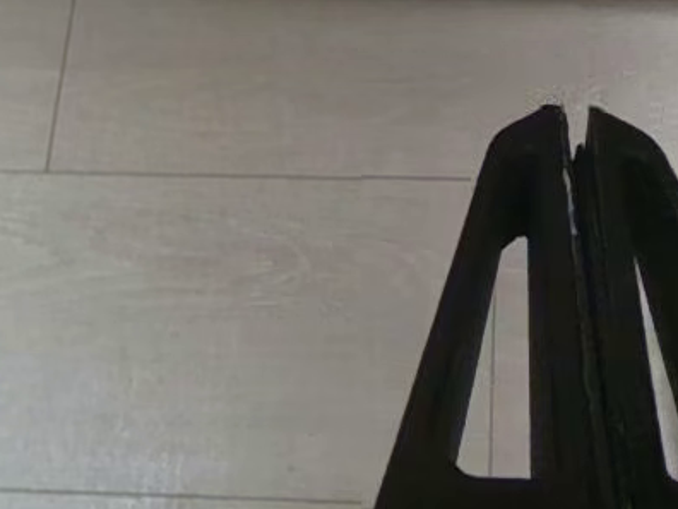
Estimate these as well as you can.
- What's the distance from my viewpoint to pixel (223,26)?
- About 74.6 centimetres.
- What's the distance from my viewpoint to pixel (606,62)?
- About 70.2 centimetres.
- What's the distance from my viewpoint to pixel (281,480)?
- About 66.7 centimetres.
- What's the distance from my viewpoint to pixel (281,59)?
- About 73.4 centimetres.
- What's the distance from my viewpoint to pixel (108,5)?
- About 76.1 centimetres.
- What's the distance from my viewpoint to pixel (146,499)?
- About 67.7 centimetres.
